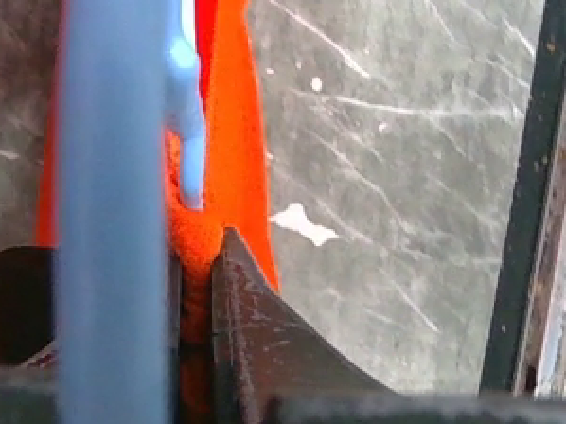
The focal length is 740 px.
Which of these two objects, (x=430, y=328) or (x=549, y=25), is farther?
(x=549, y=25)

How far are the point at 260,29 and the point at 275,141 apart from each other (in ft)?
0.216

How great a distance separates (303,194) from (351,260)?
0.047 metres

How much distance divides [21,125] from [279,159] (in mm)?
146

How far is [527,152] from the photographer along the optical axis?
1.579 ft

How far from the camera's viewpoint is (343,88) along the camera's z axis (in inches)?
17.32

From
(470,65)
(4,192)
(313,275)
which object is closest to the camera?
(4,192)

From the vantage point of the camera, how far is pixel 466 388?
0.451 m

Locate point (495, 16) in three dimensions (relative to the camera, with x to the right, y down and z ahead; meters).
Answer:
(0.132, -0.123, 0.468)

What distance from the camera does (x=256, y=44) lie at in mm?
425

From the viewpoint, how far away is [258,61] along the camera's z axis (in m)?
0.425

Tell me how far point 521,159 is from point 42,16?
305mm

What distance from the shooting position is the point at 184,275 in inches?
4.63

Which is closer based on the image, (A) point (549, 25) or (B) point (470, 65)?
(B) point (470, 65)

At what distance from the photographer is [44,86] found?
39.6 centimetres

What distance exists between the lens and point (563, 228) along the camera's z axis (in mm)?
477

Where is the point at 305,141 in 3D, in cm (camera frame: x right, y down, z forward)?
(1.2, -4.2, 43.2)

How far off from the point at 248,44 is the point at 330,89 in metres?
0.056

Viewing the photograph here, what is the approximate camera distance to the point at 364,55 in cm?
44.4

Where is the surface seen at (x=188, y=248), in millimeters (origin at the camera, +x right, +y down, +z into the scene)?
(-15, 6, 119)

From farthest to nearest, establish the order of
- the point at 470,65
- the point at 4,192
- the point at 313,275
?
the point at 470,65, the point at 313,275, the point at 4,192

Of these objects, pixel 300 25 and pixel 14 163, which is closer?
pixel 14 163

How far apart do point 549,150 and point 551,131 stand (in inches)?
0.48
